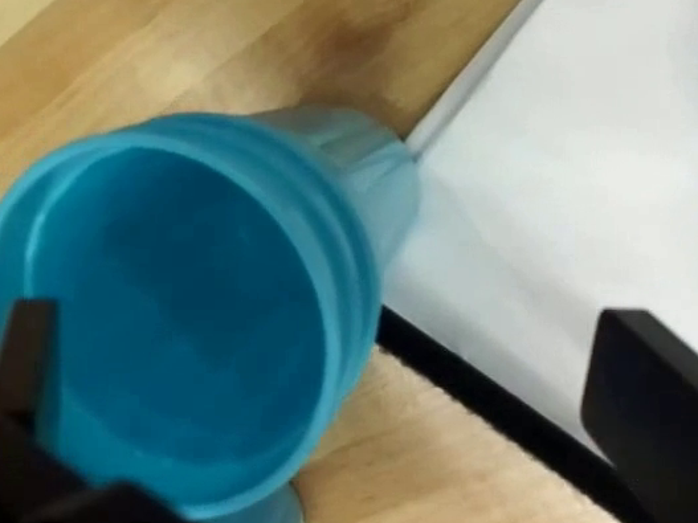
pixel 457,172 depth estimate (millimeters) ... 303
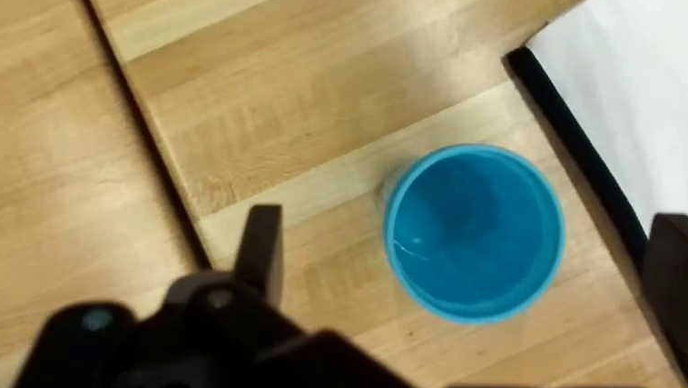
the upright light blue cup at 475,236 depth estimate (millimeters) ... 387
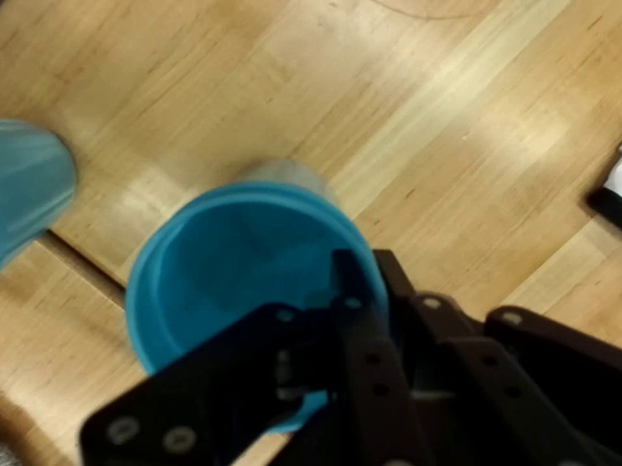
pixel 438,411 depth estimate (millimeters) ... 93
